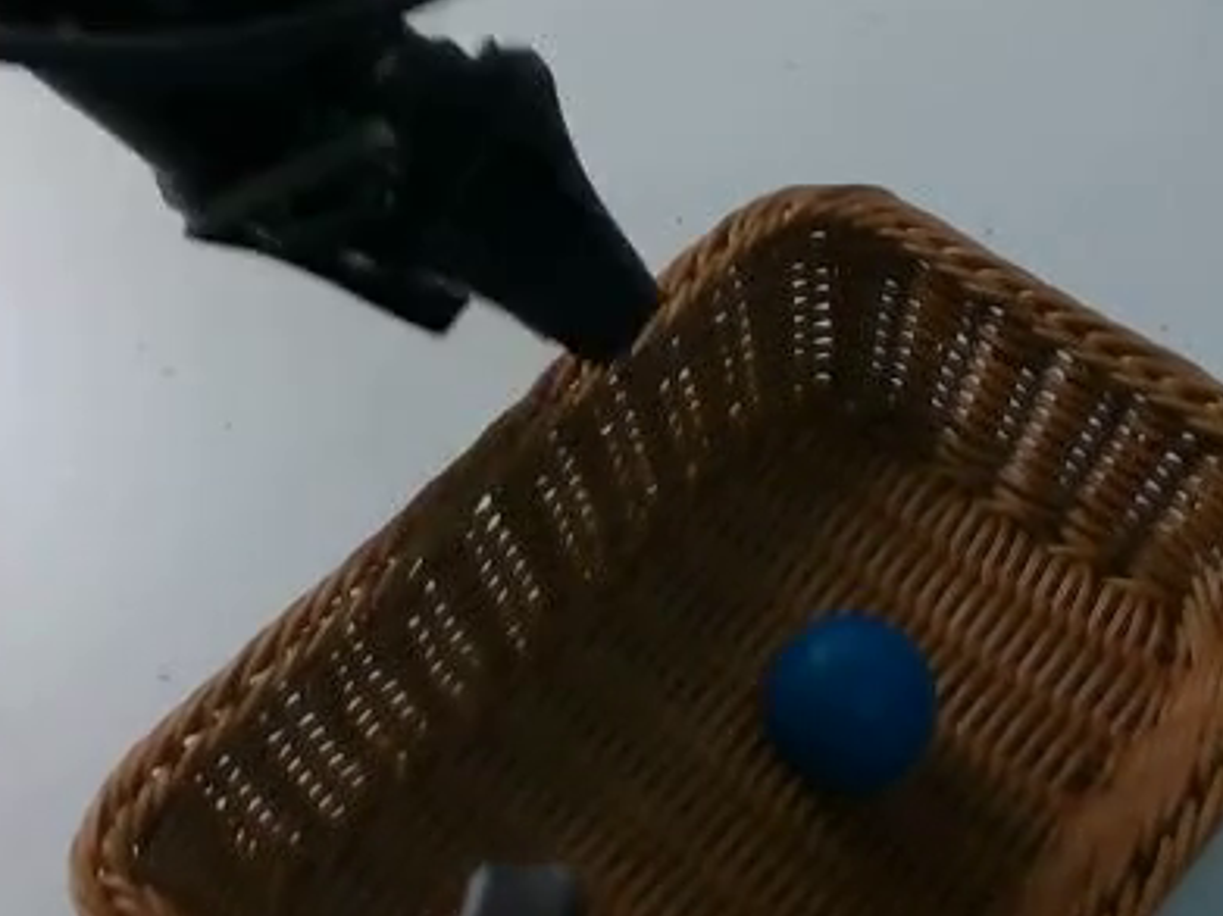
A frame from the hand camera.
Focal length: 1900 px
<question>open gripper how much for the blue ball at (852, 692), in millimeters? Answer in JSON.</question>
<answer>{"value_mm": 41}</answer>
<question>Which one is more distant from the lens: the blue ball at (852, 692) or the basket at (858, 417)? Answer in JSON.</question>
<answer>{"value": "basket"}</answer>
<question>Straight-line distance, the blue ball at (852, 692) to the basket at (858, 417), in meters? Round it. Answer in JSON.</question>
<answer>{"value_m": 0.12}</answer>
